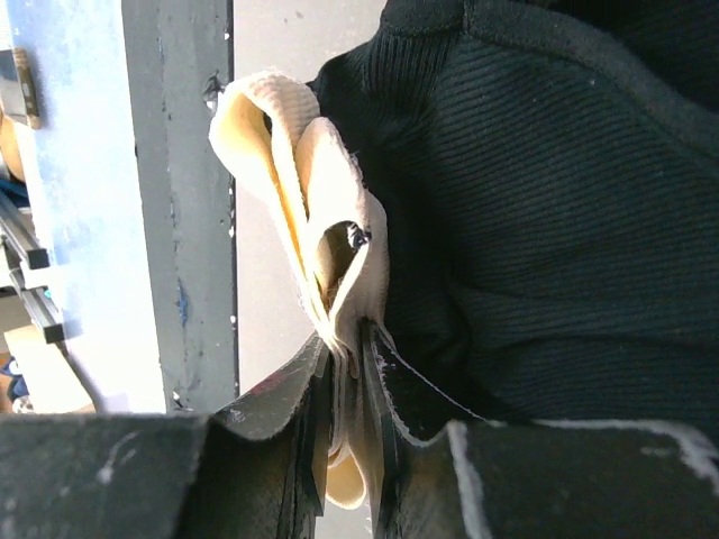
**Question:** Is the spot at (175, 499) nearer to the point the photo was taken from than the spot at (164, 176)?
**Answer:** Yes.

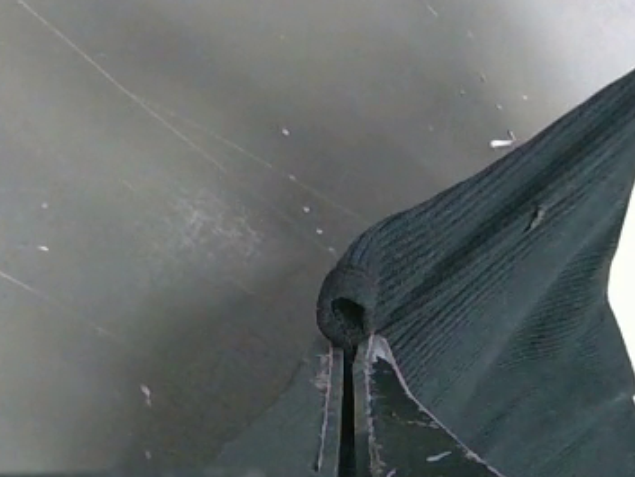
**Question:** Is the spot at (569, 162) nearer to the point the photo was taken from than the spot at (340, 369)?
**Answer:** No.

